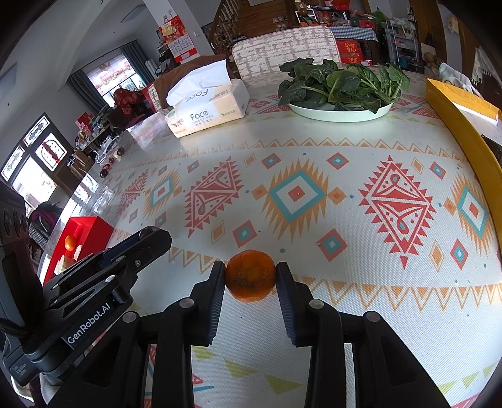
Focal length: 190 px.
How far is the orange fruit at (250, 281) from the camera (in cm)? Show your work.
True span ≈ 3.2 cm
Endpoints: (250, 249), (250, 302)
Apparent span = 302 - 249 = 53 px
Depth = focal length × true span / apparent span = 190 × 3.2 / 53 = 11.5 cm
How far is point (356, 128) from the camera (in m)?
0.185
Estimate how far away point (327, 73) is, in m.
0.181
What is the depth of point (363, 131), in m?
0.178
